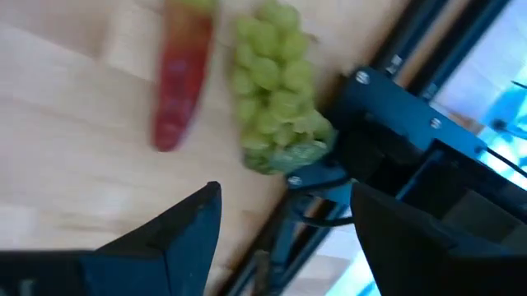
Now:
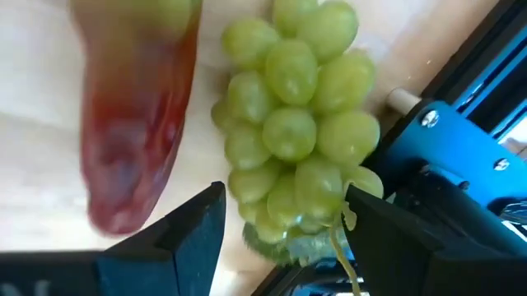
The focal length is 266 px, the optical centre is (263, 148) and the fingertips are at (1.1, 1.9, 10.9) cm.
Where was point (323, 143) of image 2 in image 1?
[283, 80]
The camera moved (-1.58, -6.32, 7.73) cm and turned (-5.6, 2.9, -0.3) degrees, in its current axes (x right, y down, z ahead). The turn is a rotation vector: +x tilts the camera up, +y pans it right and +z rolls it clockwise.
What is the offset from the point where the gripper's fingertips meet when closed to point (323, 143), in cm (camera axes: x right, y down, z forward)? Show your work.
Same point in image 1: (283, 80)
Lens distortion: small
Without the rotation = (283, 80) rotated by (5.6, -2.9, 0.3) degrees = (270, 52)
Shift in y = 52 - 143 = -91 px
Pixels from centre = 52 - 148 = -96 px
Depth = (focal length * move down - pixels from centre * move ahead) / shift = (266 * (-6.32) - (-96) * 7.73) / (-91) = (-1681.12 - (-742.08)) / (-91) = -939.04 / (-91) = 10.3 cm
Right of the camera = (x - centre x) * depth / focal length = (323 - 263) * 10.3 / 266 = 2.3 cm
Down from the camera = (y - centre y) * depth / focal length = (143 - 148) * 10.3 / 266 = -0.2 cm
Offset = (right, down, depth) - fingertips = (2.3, -0.2, 10.3) - (1.1, 1.9, 10.9) = (1.2, -2.1, -0.6) cm
Between the fingers? no
